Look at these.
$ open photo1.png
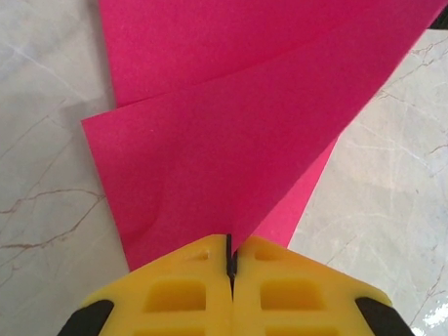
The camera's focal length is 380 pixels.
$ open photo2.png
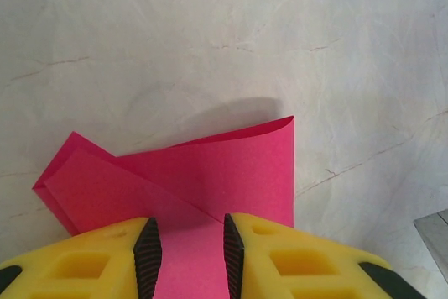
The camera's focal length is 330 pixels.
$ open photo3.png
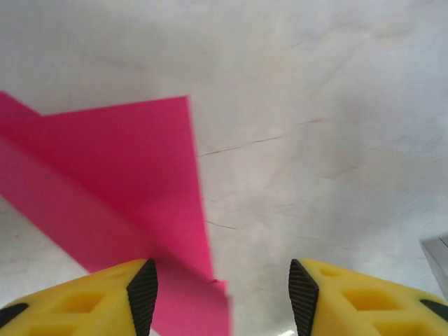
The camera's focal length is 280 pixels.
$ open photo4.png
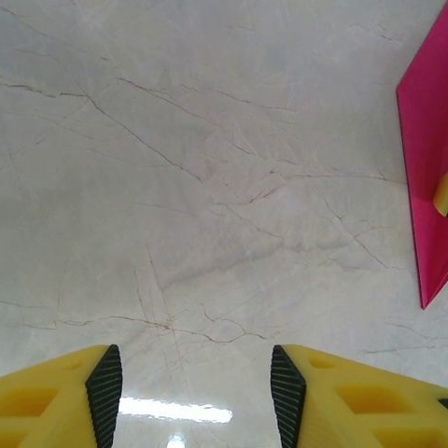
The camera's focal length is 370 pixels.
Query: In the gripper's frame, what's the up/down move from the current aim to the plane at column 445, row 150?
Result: Up by 15 mm
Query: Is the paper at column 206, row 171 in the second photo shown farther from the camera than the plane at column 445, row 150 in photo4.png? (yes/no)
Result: No
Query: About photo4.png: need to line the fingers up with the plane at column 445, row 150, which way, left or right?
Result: Right
